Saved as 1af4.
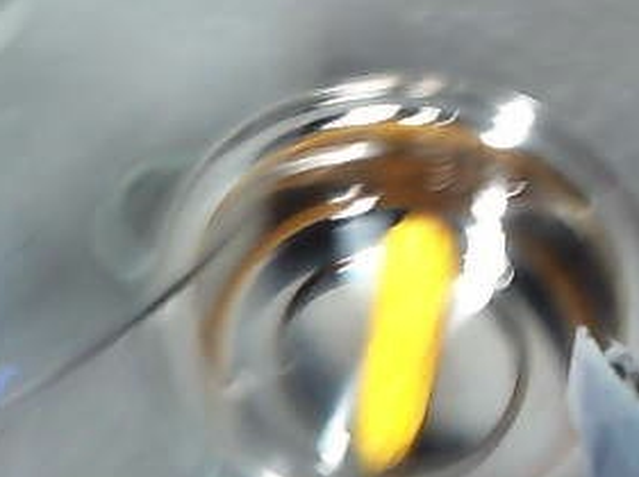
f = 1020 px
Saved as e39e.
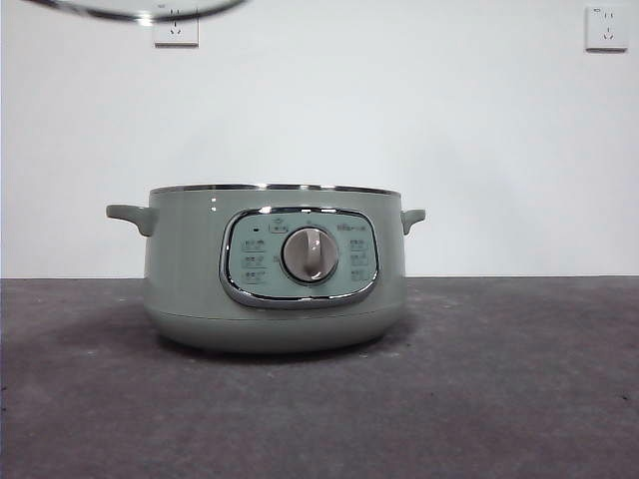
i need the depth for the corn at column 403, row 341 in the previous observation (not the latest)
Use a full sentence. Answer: The z-distance from the camera to the corn at column 403, row 341 in the previous observation (not the latest) is 0.496 meters.
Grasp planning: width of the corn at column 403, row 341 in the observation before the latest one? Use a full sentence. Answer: The real width of the corn at column 403, row 341 in the observation before the latest one is roughly 0.039 meters.
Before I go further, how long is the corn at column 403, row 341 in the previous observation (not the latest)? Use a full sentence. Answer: The overall length of the corn at column 403, row 341 in the previous observation (not the latest) works out to 0.138 meters.
